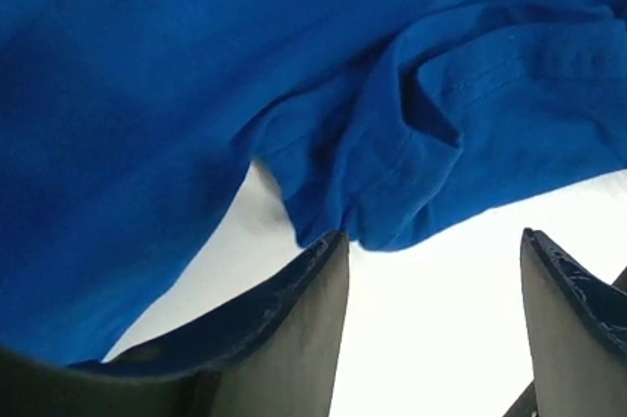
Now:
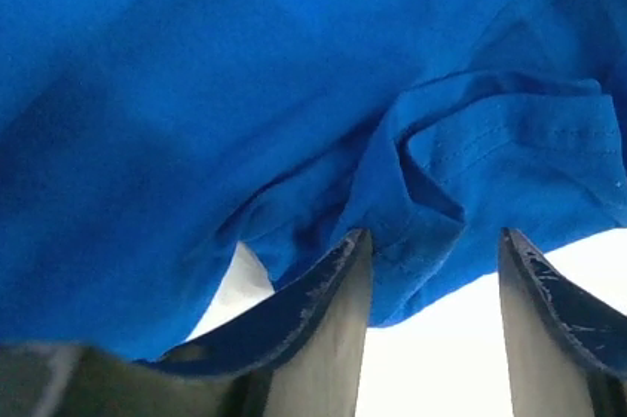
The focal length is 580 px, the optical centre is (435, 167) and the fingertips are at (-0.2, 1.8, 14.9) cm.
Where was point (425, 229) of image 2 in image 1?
[421, 153]
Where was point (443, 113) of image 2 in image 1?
[455, 42]
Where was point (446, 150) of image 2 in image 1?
[457, 80]
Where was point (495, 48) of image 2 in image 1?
out of view
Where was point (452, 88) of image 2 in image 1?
[464, 17]
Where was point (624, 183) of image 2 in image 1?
out of view
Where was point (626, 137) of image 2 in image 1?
out of view
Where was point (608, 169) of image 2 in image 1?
[622, 96]
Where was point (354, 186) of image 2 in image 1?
[355, 110]
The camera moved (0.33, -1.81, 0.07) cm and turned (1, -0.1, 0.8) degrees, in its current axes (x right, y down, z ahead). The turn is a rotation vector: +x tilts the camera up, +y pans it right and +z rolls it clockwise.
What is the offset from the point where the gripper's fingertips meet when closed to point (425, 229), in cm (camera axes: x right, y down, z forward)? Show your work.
Same point in image 1: (421, 153)
Lens distortion: small
With the camera's turn undone = (421, 153) rotated by (-1, 0.1, -0.8) degrees = (422, 163)
Disparity in y = 163 − 229 = -66 px
Pixels from centre = 163 − 167 = -4 px
Depth = (focal length × move down − pixels from centre × move ahead) ÷ disparity = (580 × (-1.81) − (-4) × 0.07) ÷ (-66) = (-1049.8 − (-0.28)) ÷ (-66) = -1049.52 ÷ (-66) = 15.9 cm
Right of the camera = (x − centre x) × depth ÷ focal length = (425 − 435) × 15.9 ÷ 580 = -0.3 cm
Down from the camera = (y − centre y) × depth ÷ focal length = (229 − 167) × 15.9 ÷ 580 = 1.7 cm
From the fingertips = (right, down, depth) − fingertips = (-0.3, 1.7, 15.9) − (-0.2, 1.8, 14.9) = (-0.1, -0.1, 1.0) cm
Is that point where the fingertips would close? maybe
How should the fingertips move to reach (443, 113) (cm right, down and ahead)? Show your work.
Same point in image 1: (455, 42)
Lens distortion: small
With the camera's turn undone = (455, 42) rotated by (-1, 0.1, -0.8) degrees = (454, 52)
Disparity in y = 52 − 113 = -61 px
Pixels from centre = 52 − 167 = -115 px
Depth = (focal length × move down − pixels from centre × move ahead) ÷ disparity = (580 × (-1.81) − (-115) × 0.07) ÷ (-61) = (-1049.8 − (-8.05)) ÷ (-61) = -1041.75 ÷ (-61) = 17.1 cm
Right of the camera = (x − centre x) × depth ÷ focal length = (443 − 435) × 17.1 ÷ 580 = 0.2 cm
Down from the camera = (y − centre y) × depth ÷ focal length = (113 − 167) × 17.1 ÷ 580 = -1.6 cm
From the fingertips = (right, down, depth) − fingertips = (0.2, -1.6, 17.1) − (-0.2, 1.8, 14.9) = (0.4, -3.4, 2.2) cm
Is that point where the fingertips would close? no
